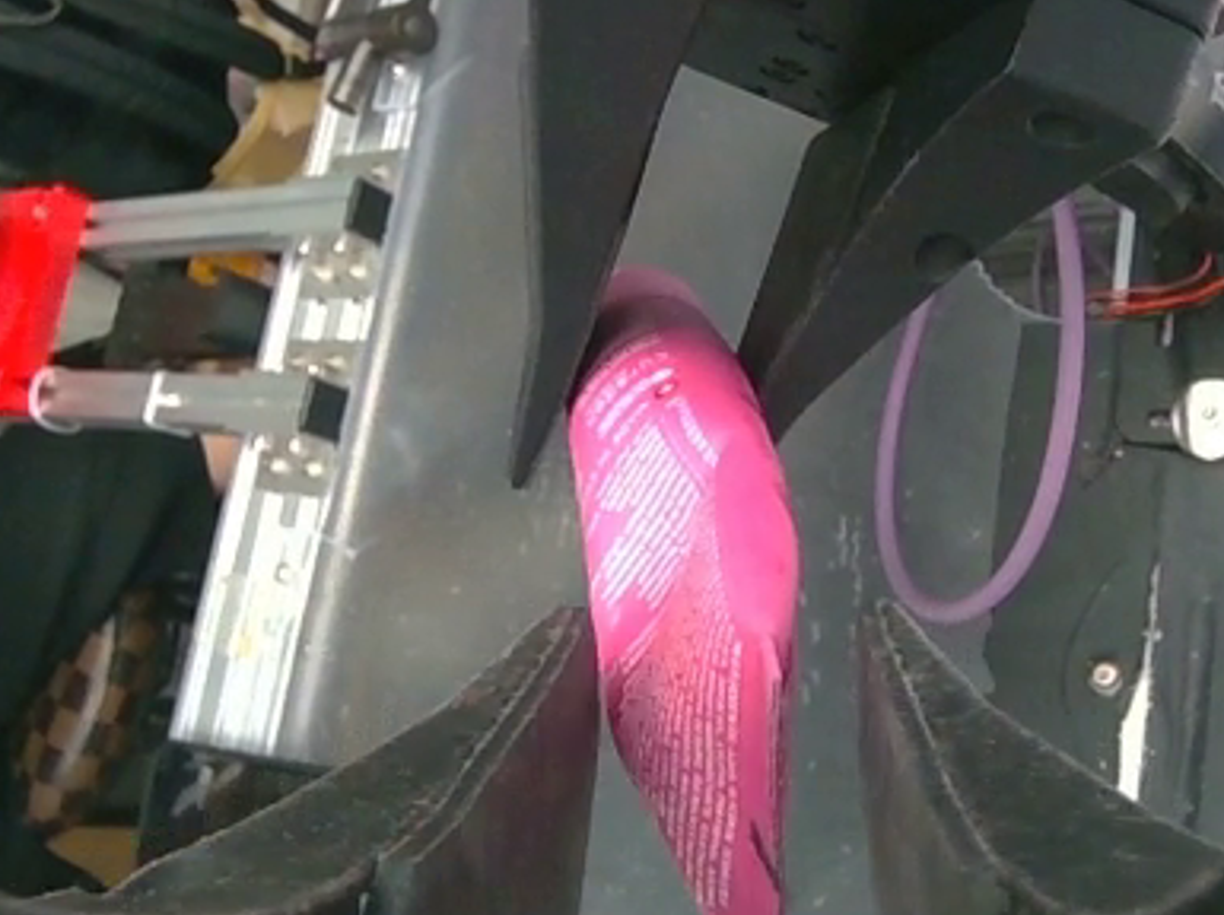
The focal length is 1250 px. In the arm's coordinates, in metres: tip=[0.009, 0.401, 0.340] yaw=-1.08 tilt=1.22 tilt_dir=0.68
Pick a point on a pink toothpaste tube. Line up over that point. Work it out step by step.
Pink toothpaste tube: at (691, 557)
Spot straight below the gripper: (727, 626)
Offset right in the image ≈ 0.000 m
Offset up in the image ≈ 0.007 m
Image right, in the arm's axes = (cos(yaw), sin(yaw)) = (cos(-1.08), sin(-1.08)) = (0.471, -0.882)
Image up, in the arm's axes = (-sin(yaw), cos(yaw)) = (0.882, 0.471)
Move = offset right × image right + offset up × image up = 0.000 × (0.471, -0.882) + 0.007 × (0.882, 0.471) = (0.006, 0.003) m
Goal = tip + move = (0.009, 0.401) + (0.006, 0.003) = (0.015, 0.404) m
Length of the move = √(0.006² + 0.003²) = 0.007 m
Already lined up (within 0.02 m)? 0.007 < 0.02, so yes
